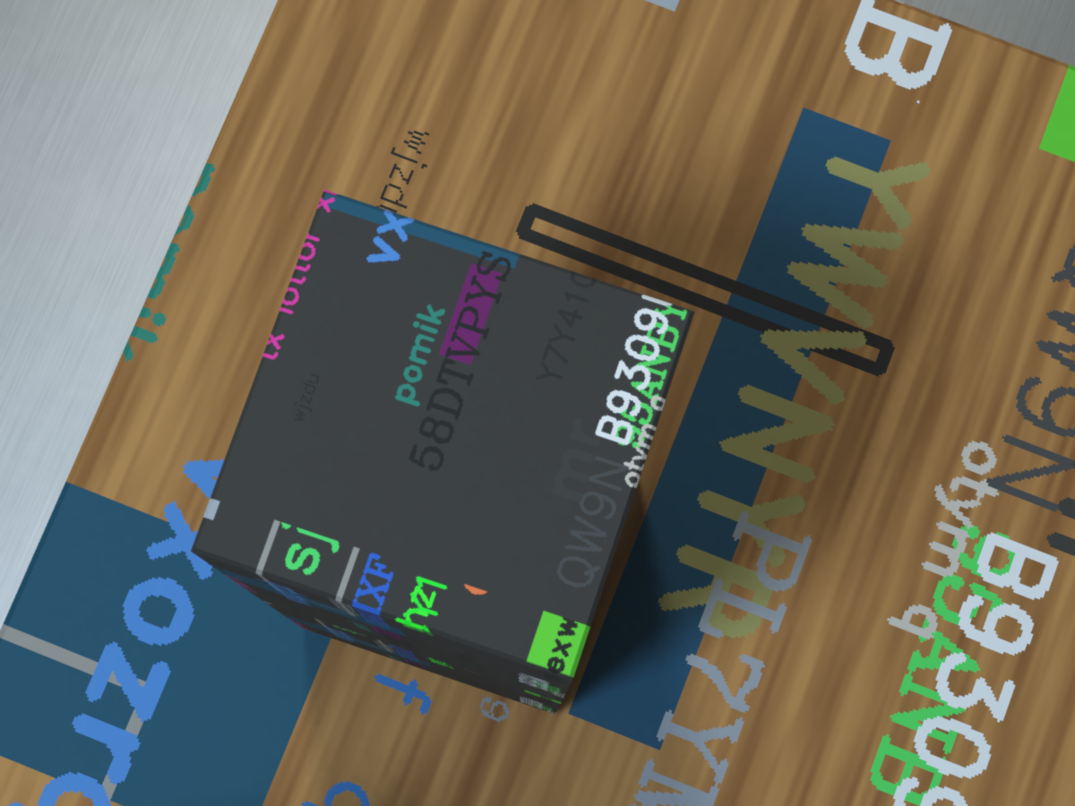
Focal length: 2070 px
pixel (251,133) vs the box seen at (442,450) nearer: The box seen at (442,450)
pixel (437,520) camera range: 36.9 cm
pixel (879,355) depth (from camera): 57.2 cm
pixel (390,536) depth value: 36.8 cm
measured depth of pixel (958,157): 58.3 cm
